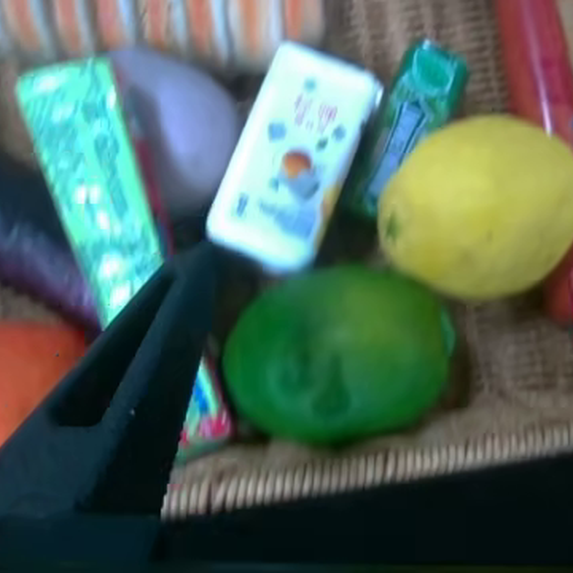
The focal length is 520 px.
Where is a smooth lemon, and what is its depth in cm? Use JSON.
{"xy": [484, 202], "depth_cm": 16.8}
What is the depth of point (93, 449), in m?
0.072
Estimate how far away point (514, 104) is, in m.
0.228
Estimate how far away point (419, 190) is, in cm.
17.2
